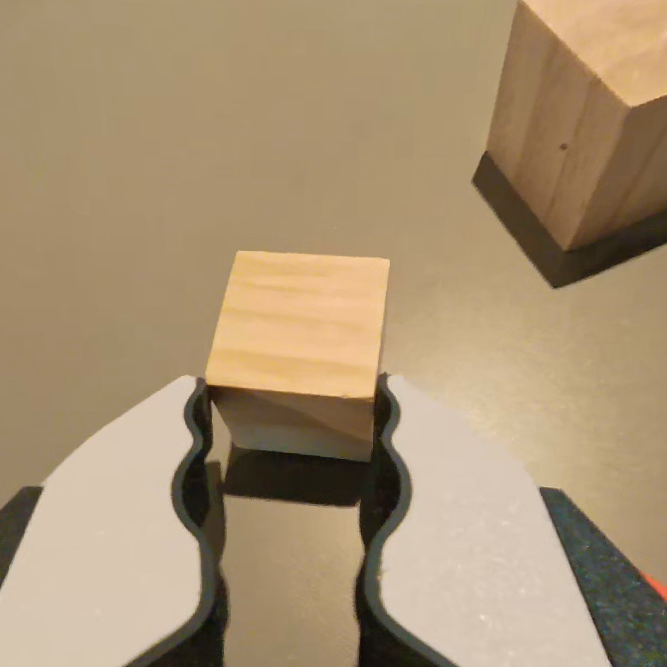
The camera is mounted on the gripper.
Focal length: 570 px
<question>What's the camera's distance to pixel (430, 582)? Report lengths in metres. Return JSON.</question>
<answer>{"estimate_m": 0.074}</answer>
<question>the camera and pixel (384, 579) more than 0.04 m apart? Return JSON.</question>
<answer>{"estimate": true}</answer>
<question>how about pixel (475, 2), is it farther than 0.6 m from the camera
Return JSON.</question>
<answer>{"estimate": false}</answer>
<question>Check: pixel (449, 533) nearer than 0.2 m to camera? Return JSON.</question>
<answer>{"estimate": true}</answer>
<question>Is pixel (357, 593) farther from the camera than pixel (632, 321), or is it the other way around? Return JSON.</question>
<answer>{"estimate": "pixel (632, 321)"}</answer>
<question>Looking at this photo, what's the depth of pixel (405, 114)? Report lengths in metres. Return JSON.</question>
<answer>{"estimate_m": 0.229}</answer>
